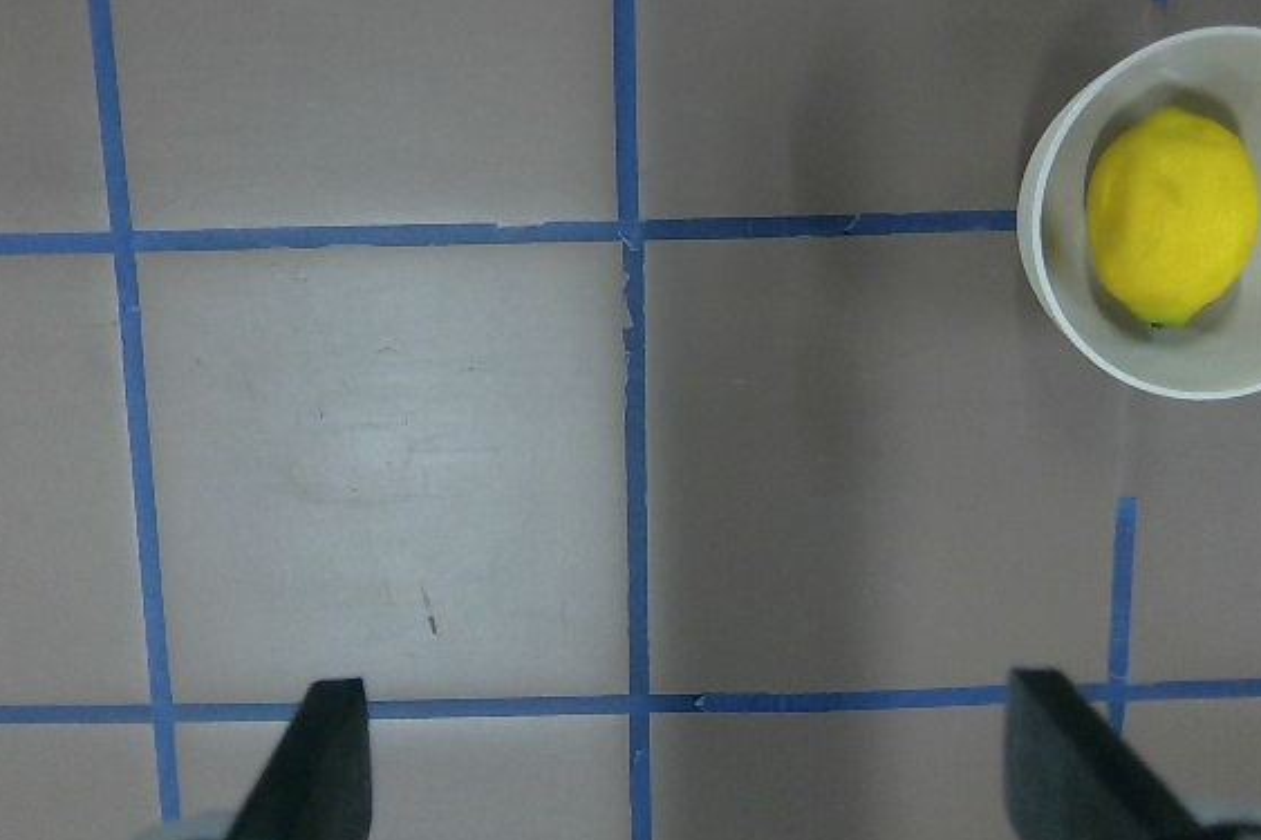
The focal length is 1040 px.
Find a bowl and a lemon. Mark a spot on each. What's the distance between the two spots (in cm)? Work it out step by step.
Bowl: at (1221, 368), depth: about 44.9 cm
Lemon: at (1170, 218), depth: about 43.2 cm
Difference in the image plane: about 7.1 cm
Depth difference = 44.9 - 43.2 = 1.7 cm
Distance = sqrt(difference in the image plane^2 + depth difference^2) = sqrt(7.1^2 + 1.7^2) = 7.3 cm
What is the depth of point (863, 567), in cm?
51.6
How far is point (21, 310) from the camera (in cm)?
49.7
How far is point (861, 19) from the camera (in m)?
0.476
